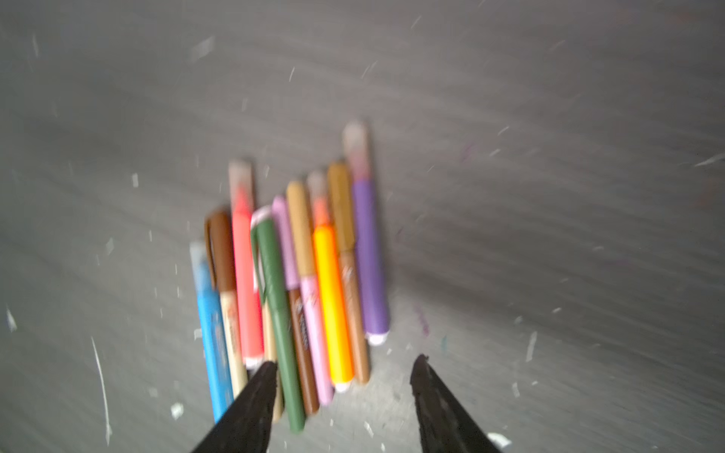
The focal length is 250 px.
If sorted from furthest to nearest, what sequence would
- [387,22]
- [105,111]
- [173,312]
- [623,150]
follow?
[105,111], [173,312], [387,22], [623,150]

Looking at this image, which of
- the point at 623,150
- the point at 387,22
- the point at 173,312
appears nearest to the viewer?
the point at 623,150

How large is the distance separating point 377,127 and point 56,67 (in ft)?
1.020

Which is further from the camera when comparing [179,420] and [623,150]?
[179,420]

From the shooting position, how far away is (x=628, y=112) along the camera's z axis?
149 mm

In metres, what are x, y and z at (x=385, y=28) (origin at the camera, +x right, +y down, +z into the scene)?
(0.027, -0.132, 0.179)

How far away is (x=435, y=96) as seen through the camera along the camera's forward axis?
171mm

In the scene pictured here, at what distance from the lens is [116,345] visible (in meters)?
0.212

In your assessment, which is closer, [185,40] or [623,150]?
[623,150]

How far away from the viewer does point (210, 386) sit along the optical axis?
182mm

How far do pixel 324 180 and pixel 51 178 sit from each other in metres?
0.263

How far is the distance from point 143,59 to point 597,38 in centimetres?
33.4

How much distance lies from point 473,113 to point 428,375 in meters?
0.152

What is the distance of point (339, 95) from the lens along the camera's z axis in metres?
0.184

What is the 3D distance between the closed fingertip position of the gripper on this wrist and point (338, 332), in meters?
0.072

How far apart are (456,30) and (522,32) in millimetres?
39

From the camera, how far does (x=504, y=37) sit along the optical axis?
16.3 centimetres

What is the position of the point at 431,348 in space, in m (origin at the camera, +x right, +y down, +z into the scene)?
(0.055, 0.074, 0.166)

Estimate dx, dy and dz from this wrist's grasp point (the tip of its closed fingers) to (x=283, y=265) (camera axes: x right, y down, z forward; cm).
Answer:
(-4.3, -2.6, 8.0)

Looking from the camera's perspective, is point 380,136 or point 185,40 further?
point 185,40

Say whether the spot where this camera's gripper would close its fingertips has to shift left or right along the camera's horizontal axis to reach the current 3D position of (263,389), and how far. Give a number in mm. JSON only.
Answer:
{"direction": "left", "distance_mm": 25}

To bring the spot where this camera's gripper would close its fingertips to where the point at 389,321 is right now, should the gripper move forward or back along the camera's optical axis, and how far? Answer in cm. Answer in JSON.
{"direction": "forward", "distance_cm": 7.8}

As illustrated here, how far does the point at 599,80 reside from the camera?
152 millimetres

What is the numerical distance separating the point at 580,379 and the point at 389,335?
0.112 m

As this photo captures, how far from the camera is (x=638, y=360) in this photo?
0.470 feet

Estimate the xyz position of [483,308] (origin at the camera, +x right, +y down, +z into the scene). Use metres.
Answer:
(0.086, 0.047, 0.160)

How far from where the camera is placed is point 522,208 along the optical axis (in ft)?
0.518
